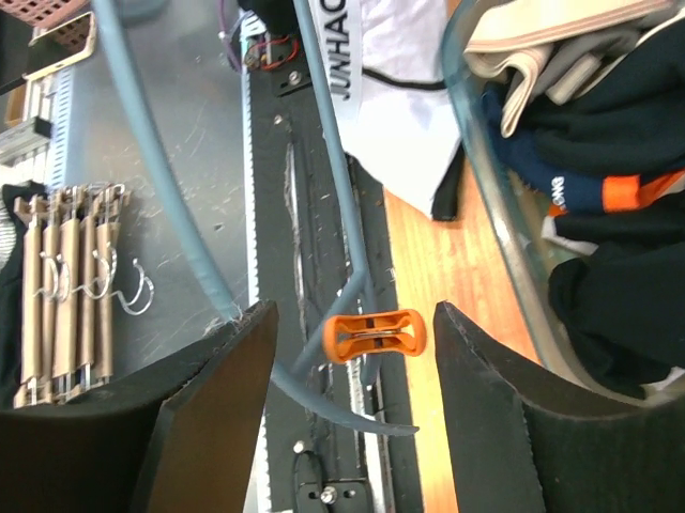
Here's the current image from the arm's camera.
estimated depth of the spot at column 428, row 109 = 16.7 in
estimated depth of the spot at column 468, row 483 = 3.9 in
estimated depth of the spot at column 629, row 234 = 10.7 in
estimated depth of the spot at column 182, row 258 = 22.0 in
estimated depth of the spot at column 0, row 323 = 25.3 in
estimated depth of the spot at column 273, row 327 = 5.8 in
